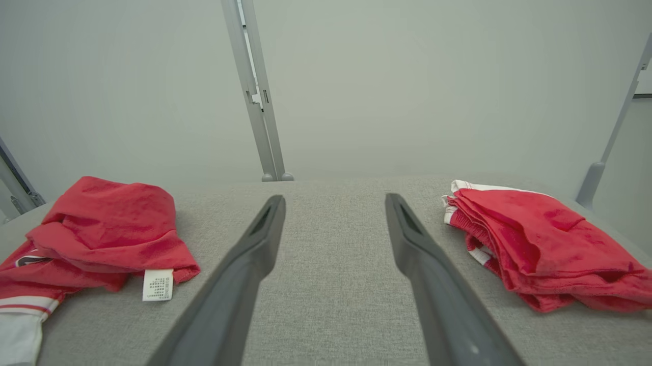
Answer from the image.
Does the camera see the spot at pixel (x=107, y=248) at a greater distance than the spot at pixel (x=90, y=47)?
No
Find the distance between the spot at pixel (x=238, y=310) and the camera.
Roughly 6.3cm.
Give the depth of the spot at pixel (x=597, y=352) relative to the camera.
It's about 18.1cm away.
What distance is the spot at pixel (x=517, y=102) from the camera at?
It's roughly 65.3cm from the lens.
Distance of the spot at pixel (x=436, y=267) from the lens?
7.4cm.
